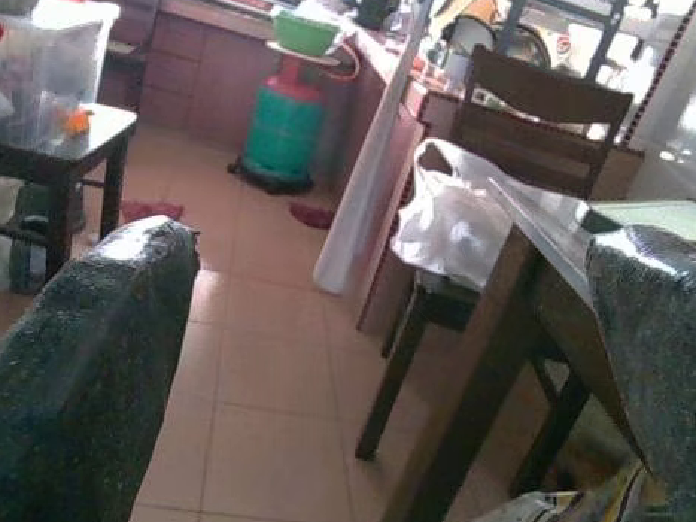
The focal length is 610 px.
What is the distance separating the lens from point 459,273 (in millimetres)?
1117

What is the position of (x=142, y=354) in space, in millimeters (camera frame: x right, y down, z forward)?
(-26, 12, 77)

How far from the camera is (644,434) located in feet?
0.291

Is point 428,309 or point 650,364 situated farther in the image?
point 428,309

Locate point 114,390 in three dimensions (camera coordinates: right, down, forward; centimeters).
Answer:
(-2.6, 1.4, 6.9)

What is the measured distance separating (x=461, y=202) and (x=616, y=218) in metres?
0.484

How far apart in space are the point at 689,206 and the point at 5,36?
1099mm

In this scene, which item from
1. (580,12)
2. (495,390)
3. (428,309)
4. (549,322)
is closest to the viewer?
(549,322)

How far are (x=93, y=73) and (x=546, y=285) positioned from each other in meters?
1.129

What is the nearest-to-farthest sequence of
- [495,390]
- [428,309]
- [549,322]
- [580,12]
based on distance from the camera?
[549,322], [495,390], [428,309], [580,12]

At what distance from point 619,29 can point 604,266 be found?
1584 millimetres

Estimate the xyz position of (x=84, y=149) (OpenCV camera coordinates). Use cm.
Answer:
(-52.1, -22.0, 118.6)

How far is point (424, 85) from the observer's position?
1.445 metres

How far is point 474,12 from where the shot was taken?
136.2cm

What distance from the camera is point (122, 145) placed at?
55.79 inches

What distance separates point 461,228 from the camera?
110.3 cm

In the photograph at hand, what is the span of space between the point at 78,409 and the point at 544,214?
2.099 feet

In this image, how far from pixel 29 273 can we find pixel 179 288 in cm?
147.9

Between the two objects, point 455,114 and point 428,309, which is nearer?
point 428,309

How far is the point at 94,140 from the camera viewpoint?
1238 mm

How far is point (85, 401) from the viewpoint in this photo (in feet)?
0.207

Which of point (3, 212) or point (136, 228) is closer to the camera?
point (136, 228)

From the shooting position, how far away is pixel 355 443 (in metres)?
1.312
